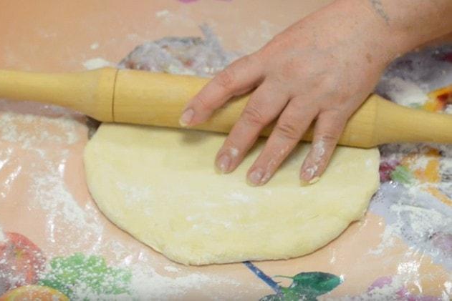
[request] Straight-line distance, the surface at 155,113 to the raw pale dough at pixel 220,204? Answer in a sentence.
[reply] The vector from the surface at 155,113 to the raw pale dough at pixel 220,204 has a length of 4.2 inches.
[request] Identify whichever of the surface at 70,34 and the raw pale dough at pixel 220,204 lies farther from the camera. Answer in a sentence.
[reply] Of the surface at 70,34 and the raw pale dough at pixel 220,204, the one farther from the camera is the surface at 70,34.
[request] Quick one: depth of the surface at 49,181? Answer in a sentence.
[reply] In camera coordinates, the surface at 49,181 has a depth of 36.5 inches.
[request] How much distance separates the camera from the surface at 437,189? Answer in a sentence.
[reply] From the lens, the surface at 437,189 is about 36.2 inches away.
